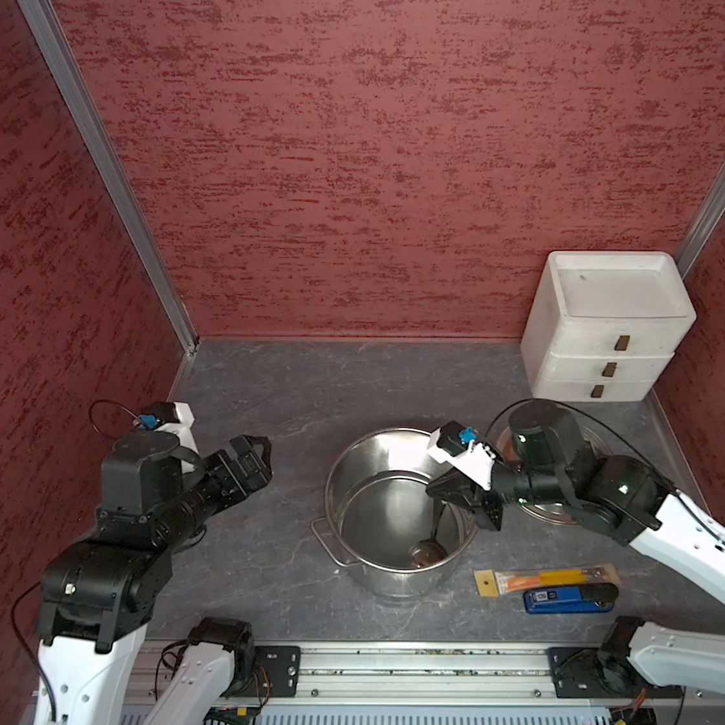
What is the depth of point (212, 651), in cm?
63.2
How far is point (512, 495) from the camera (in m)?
0.568
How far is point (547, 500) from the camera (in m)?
0.551
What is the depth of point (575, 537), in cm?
90.5
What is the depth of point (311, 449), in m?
1.026
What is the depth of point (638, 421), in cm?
108.3
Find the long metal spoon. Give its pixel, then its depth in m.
(289, 534), 0.905 m
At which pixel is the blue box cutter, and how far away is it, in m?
(581, 597), 0.789 m
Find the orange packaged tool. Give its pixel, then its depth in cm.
(490, 584), 83.5 cm
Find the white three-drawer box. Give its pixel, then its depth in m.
(590, 346), 0.989 m
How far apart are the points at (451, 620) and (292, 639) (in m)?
0.272
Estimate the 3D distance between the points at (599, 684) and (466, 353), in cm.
74.2
